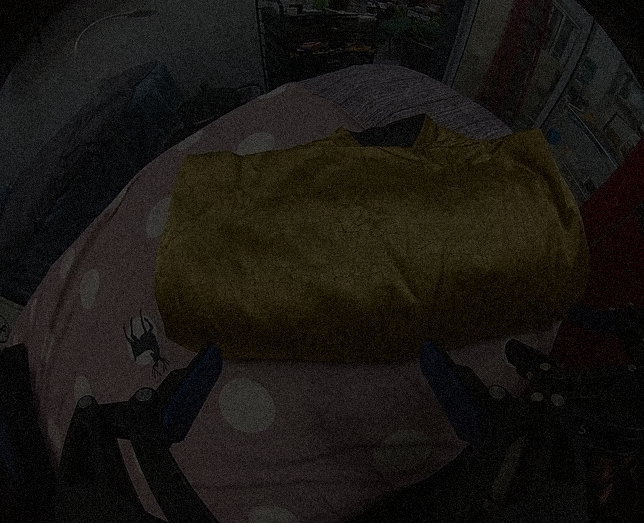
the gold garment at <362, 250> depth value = 190 mm
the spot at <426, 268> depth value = 178 mm
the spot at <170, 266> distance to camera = 211 mm
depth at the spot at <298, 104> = 371 mm
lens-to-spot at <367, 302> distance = 184 mm
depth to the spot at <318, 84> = 385 mm
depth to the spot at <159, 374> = 255 mm
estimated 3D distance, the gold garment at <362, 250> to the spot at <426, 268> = 52 mm
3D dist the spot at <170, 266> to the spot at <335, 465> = 270 mm
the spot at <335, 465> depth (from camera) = 206 mm
